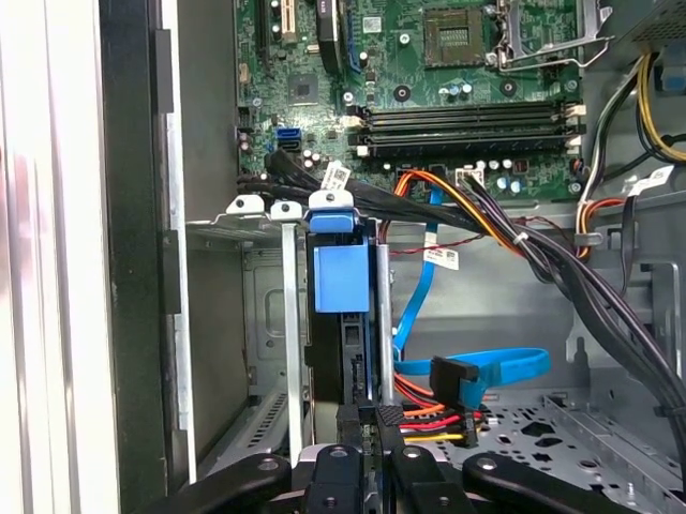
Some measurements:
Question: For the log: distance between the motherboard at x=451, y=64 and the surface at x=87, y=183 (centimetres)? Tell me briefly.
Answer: Just about 29.8 centimetres.

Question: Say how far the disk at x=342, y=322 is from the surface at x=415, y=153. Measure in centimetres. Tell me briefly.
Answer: The distance is about 16.7 centimetres.

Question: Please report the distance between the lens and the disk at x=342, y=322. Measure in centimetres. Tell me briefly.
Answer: About 17.3 centimetres from the camera.

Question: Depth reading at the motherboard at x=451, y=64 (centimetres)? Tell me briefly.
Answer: Depth: 30.3 centimetres.

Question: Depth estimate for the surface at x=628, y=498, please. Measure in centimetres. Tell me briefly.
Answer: About 19.2 centimetres.

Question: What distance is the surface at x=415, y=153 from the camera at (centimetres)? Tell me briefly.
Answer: That's 29.6 centimetres.

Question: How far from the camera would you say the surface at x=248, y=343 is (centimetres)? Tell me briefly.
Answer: About 32.7 centimetres from the camera.

